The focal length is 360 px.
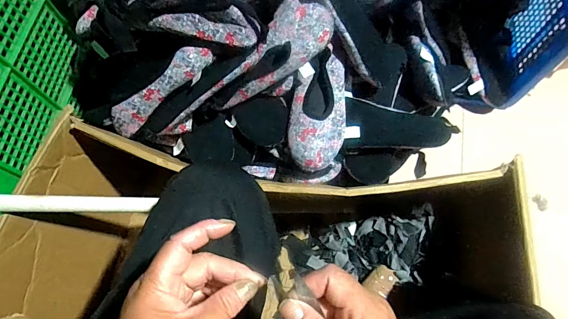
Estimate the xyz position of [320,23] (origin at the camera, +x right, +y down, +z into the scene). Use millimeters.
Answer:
(60, -222, 593)

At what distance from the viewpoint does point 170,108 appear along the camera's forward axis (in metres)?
0.61

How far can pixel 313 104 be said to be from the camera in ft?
2.08

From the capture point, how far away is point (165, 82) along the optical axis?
579 mm

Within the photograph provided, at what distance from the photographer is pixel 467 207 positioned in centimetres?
67.7

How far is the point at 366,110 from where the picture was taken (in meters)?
0.67

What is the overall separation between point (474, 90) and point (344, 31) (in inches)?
16.52

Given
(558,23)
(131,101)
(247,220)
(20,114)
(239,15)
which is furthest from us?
(558,23)

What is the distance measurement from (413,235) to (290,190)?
30.1 cm

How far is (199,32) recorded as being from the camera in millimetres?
543

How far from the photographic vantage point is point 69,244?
636mm

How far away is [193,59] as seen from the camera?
0.57 metres

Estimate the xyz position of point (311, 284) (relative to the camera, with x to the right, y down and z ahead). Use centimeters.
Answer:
(2.0, 8.9, 25.4)

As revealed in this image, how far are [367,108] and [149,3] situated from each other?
0.40 meters

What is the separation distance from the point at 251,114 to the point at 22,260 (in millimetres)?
439

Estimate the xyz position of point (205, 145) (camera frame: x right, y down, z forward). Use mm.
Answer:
(-145, -25, 672)

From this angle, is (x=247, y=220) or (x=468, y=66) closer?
(x=247, y=220)

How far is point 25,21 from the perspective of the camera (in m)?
0.65

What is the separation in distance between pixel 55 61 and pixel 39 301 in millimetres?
460

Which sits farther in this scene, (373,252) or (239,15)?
(373,252)

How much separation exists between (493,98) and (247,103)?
643mm

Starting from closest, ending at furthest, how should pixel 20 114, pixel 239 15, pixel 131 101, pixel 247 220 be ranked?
pixel 247 220
pixel 239 15
pixel 131 101
pixel 20 114

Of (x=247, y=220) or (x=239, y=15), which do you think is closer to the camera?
(x=247, y=220)
